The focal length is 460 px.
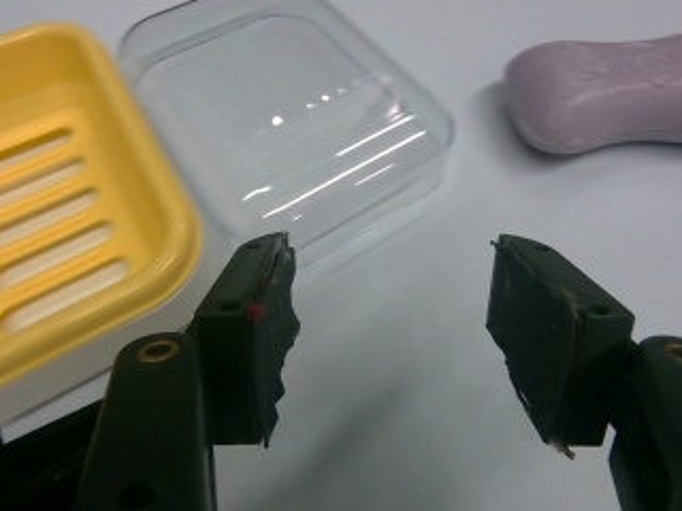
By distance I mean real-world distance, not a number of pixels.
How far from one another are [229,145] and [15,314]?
0.096m

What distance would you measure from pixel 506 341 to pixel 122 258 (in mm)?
126

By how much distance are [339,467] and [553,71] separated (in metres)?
0.154

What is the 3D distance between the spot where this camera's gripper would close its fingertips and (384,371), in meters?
0.044

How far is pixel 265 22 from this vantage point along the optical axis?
230mm

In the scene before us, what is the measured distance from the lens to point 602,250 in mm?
165

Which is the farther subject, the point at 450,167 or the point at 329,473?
the point at 450,167

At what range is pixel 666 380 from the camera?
0.061 meters

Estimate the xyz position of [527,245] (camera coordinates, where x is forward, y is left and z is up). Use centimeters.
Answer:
(9.4, -3.8, 0.2)

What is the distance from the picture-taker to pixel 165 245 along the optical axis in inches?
4.99

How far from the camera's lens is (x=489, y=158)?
186 mm

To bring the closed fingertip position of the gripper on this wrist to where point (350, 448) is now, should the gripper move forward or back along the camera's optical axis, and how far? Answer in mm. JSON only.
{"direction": "forward", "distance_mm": 22}

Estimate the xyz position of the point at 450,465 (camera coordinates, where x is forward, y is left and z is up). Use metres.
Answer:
(0.132, -0.032, -0.061)

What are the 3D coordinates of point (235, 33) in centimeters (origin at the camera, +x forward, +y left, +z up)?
(22.7, 5.2, 10.9)

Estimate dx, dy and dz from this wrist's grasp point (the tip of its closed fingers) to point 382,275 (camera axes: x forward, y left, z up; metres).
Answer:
(0.048, -0.003, 0.000)

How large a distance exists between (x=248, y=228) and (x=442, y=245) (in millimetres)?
71

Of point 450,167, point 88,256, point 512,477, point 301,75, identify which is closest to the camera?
point 512,477

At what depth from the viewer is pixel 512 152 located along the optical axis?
0.615ft

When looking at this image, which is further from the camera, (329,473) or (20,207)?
(20,207)

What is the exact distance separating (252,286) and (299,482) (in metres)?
0.077

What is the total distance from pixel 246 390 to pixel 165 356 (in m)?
0.014

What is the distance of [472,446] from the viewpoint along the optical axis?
13.5 centimetres

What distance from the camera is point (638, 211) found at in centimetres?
17.3

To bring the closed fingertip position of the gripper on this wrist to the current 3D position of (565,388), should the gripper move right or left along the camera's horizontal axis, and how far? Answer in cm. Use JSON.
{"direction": "right", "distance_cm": 2.4}

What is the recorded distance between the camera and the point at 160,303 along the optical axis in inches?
4.99

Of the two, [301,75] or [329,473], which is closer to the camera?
[329,473]

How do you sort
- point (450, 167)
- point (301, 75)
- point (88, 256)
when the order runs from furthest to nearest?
point (301, 75) > point (450, 167) > point (88, 256)
